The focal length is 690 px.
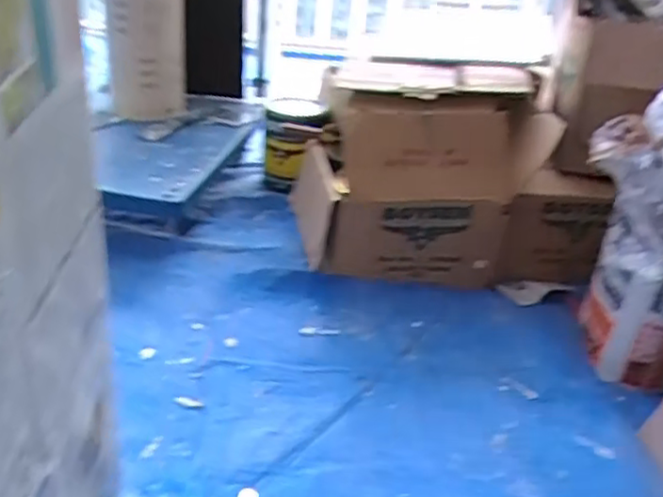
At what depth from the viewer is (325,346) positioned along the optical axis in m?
1.241

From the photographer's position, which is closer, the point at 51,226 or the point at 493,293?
the point at 51,226

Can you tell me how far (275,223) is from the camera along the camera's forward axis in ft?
5.307

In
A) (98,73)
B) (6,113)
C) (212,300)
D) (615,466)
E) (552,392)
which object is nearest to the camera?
(6,113)

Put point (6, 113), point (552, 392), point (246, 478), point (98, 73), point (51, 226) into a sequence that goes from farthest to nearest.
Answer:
1. point (98, 73)
2. point (552, 392)
3. point (246, 478)
4. point (51, 226)
5. point (6, 113)

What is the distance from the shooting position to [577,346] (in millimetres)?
1291

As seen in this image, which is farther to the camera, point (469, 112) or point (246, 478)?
point (469, 112)

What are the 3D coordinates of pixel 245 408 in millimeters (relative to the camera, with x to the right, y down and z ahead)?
(-135, 251, 1077)

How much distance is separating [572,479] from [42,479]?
79.1 centimetres

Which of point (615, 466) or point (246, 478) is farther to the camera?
point (615, 466)

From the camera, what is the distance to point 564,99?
5.910 feet

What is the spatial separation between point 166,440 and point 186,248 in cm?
54.7

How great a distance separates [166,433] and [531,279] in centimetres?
86.6

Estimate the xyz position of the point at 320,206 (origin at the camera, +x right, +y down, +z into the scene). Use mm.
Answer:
(-21, -79, 1304)

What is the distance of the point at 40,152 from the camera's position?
17.84 inches

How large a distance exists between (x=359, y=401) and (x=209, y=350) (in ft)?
0.915

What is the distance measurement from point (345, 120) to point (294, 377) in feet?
1.782

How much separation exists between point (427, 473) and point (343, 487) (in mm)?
128

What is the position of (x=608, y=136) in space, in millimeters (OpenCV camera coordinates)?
(489, -197, 1229)

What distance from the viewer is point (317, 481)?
3.196 ft

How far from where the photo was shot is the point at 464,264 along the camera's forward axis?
1445 mm

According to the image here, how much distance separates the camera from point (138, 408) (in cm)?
105.1

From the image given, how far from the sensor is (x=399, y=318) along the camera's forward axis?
4.354 feet
